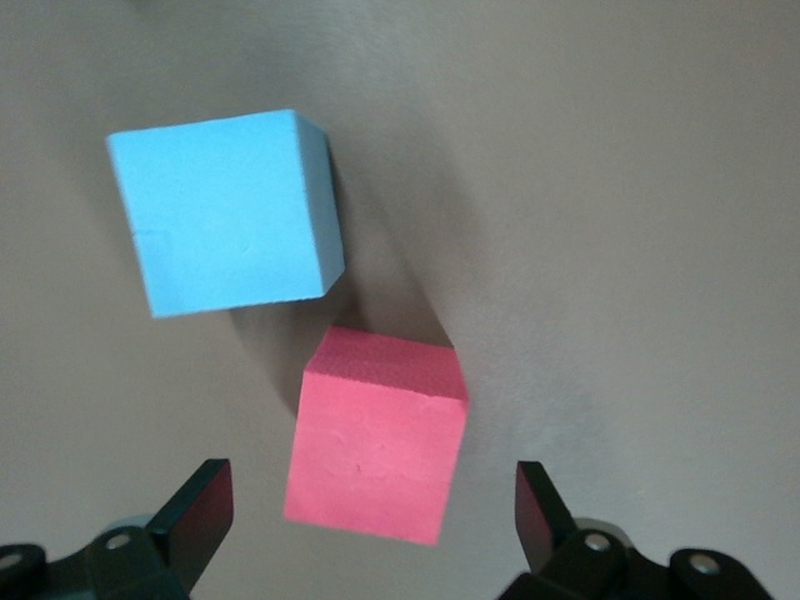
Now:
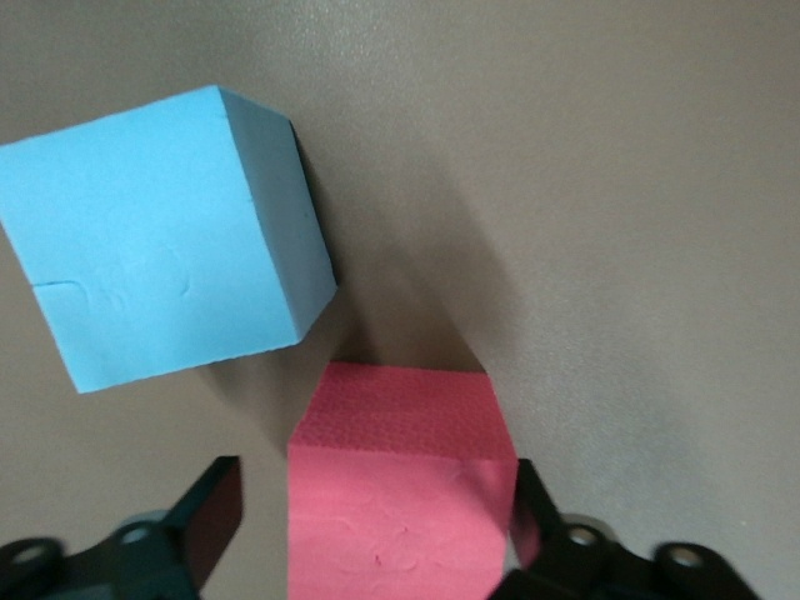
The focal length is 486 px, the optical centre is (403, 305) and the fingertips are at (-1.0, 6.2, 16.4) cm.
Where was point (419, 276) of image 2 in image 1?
[409, 266]
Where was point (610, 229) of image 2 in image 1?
[560, 246]
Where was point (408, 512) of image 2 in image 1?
[385, 433]
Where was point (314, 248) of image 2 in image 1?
[334, 232]
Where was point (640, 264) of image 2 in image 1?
[581, 275]
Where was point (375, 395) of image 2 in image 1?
[367, 351]
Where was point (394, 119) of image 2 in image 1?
[405, 142]
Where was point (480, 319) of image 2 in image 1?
[453, 305]
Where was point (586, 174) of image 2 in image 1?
[546, 202]
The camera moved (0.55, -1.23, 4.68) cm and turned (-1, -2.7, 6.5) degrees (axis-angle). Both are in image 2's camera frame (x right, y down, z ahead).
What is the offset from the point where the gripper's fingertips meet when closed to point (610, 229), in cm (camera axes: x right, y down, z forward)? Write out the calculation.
Match in image 1: (560, 246)
Lens distortion: small
Corrected for the turn = (560, 246) rotated by (1, 2.7, -6.5) degrees = (578, 217)
Disparity in x = 578 - 610 = -32 px
Pixels from centre = 578 - 403 = 175 px
Depth = (focal length * move right - pixels from centre * move ahead) / disparity = (486 * 0.55 - 175 * 4.68) / (-32) = (267.3 - 819) / (-32) = -551.7 / (-32) = 17.2 cm
Right of the camera = (x - centre x) * depth / focal length = (610 - 403) * 17.2 / 486 = 7.3 cm
Down from the camera = (y - centre y) * depth / focal length = (229 - 305) * 17.2 / 486 = -2.7 cm
Offset = (right, down, depth) - fingertips = (7.3, -2.7, 17.2) - (-1.0, 6.2, 16.4) = (8.3, -8.9, 0.8) cm
Is that point where the fingertips would close? no
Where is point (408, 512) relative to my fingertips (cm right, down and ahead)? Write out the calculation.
Match in image 1: (385, 433)
Lens distortion: small
Corrected for the turn = (385, 433) rotated by (1, 2.7, -6.5) degrees = (422, 424)
Disparity in y = 424 - 512 = -88 px
Pixels from centre = 424 - 305 = 119 px
Depth = (focal length * move down - pixels from centre * move ahead) / disparity = (486 * (-1.23) - 119 * 4.68) / (-88) = (-597.78 - 556.92) / (-88) = -1154.7 / (-88) = 13.1 cm
Right of the camera = (x - centre x) * depth / focal length = (408 - 403) * 13.1 / 486 = 0.1 cm
Down from the camera = (y - centre y) * depth / focal length = (512 - 305) * 13.1 / 486 = 5.6 cm
Offset = (right, down, depth) - fingertips = (0.1, 5.6, 13.1) - (-1.0, 6.2, 16.4) = (1.1, -0.6, -3.3) cm
Is that point where the fingertips would close? maybe
